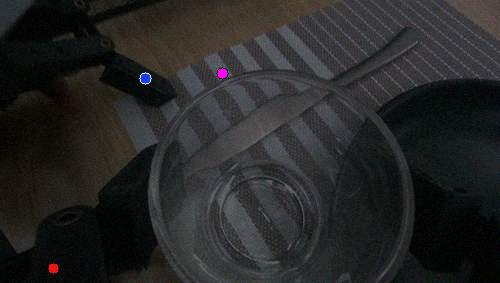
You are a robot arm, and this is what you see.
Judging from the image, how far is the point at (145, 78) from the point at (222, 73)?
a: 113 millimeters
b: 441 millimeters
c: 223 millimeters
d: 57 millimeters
d
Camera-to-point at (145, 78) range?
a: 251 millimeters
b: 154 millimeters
b
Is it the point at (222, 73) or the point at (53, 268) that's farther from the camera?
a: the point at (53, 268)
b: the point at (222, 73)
b
